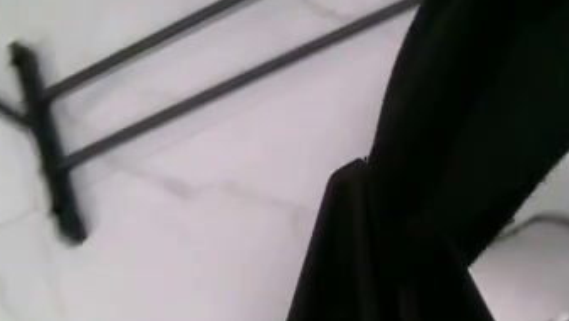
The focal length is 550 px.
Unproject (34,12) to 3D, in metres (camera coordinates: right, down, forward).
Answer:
(-0.474, -0.281, 1.091)

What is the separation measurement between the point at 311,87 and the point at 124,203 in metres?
0.357

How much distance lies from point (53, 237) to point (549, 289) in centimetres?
74.3

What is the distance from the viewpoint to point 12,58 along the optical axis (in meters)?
1.006

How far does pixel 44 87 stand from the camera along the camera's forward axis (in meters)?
1.019

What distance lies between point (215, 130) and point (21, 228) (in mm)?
356

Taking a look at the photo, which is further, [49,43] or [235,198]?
[49,43]

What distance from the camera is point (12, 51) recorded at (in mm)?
1011

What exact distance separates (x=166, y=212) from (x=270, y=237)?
177 mm

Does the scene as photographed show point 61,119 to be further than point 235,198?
Yes

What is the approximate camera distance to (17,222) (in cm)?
92.3

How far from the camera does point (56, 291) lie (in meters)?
0.863

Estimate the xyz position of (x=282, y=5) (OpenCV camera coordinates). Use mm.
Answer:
(0, -271, 983)

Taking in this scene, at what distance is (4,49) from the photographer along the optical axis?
3.518ft

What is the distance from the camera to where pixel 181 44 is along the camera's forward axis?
0.994m

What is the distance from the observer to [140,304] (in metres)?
0.827

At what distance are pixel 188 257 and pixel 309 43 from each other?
0.405 m

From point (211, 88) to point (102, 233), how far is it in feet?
0.971

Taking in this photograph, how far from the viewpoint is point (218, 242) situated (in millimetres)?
840

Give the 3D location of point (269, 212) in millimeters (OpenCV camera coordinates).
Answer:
(-21, 80, 843)

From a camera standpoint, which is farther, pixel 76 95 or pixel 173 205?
pixel 76 95
